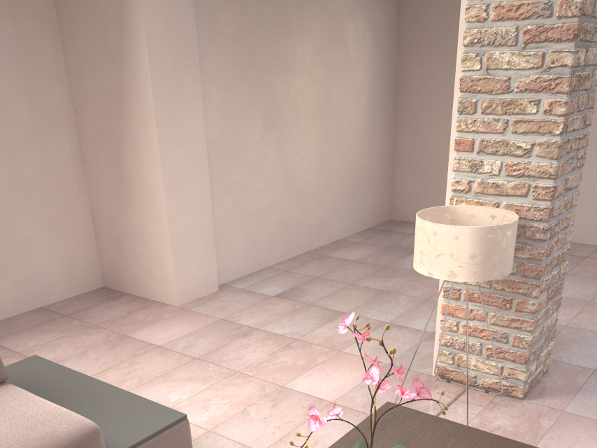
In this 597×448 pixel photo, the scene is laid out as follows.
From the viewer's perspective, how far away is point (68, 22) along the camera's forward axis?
413cm

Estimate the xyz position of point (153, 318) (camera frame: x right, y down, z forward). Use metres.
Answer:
(-0.89, 0.57, 3.88)

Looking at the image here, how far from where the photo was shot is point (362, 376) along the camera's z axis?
9.92ft

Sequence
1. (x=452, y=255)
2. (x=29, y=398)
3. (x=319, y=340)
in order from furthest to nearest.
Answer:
1. (x=319, y=340)
2. (x=452, y=255)
3. (x=29, y=398)

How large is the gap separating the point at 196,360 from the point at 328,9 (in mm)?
3031

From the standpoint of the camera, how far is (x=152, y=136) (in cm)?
389

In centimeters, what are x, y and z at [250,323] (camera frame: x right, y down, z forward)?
(-29, 58, 377)

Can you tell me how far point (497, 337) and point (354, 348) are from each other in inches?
33.2

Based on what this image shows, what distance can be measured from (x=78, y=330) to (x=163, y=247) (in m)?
0.73

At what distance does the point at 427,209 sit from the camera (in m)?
2.68

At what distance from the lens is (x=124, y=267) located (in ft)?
14.2

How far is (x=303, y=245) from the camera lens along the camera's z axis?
17.2ft

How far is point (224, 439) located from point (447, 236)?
1.19 metres

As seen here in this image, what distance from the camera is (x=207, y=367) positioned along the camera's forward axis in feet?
10.4

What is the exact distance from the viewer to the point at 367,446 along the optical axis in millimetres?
1363

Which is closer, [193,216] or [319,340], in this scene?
[319,340]

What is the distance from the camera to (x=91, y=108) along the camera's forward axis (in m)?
4.18

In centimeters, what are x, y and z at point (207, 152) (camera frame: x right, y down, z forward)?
(-58, -44, 431)

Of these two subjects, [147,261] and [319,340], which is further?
[147,261]

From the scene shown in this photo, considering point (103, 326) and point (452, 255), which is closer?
point (452, 255)

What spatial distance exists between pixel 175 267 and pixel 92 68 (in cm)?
123

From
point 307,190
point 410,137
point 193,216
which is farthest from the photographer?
point 410,137

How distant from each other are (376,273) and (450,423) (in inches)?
110
